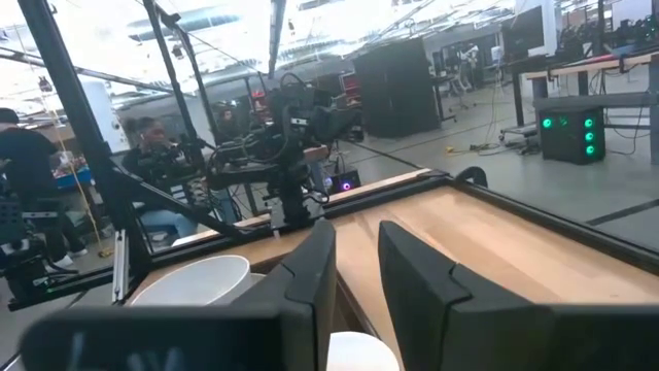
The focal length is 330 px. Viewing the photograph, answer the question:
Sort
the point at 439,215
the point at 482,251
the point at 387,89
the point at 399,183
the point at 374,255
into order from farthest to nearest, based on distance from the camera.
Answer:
1. the point at 387,89
2. the point at 399,183
3. the point at 439,215
4. the point at 374,255
5. the point at 482,251

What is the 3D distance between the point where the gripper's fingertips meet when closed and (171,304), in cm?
40.7

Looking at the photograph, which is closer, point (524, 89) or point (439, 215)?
point (439, 215)

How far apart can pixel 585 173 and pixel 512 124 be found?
1.647 m

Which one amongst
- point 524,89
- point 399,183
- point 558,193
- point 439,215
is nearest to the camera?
point 439,215

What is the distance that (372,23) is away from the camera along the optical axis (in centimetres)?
474.4

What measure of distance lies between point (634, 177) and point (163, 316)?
131.38 inches

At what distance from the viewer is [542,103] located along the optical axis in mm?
3375

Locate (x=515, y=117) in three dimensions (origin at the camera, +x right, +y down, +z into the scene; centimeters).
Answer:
(238.5, -86.4, 426.3)

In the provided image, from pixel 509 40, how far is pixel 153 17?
3688 mm

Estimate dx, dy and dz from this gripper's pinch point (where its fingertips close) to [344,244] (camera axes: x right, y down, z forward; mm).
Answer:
(17, 92, 513)

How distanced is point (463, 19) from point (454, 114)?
4.345 feet

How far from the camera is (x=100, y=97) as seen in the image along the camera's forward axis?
3979 mm

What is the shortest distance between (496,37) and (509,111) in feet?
3.614

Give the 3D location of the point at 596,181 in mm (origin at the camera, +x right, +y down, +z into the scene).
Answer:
(2055, -26, 2543)

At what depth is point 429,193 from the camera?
771 mm

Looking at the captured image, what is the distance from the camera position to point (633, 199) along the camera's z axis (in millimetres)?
2166

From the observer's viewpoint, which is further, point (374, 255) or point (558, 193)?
point (558, 193)

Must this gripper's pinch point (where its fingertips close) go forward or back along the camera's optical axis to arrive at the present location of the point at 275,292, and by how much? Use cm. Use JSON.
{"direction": "back", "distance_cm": 4.7}

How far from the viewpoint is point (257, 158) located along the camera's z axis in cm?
71.9

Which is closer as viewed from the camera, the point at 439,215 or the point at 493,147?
the point at 439,215

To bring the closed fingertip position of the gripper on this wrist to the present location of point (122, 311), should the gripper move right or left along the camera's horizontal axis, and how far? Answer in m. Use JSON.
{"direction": "left", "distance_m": 0.033}

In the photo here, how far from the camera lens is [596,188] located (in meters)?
2.449

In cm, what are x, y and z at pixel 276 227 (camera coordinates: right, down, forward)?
(-11.9, 9.3, 74.6)

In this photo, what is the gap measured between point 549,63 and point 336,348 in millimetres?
4193

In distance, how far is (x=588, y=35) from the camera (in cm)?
308.1

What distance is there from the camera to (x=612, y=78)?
306.2 centimetres
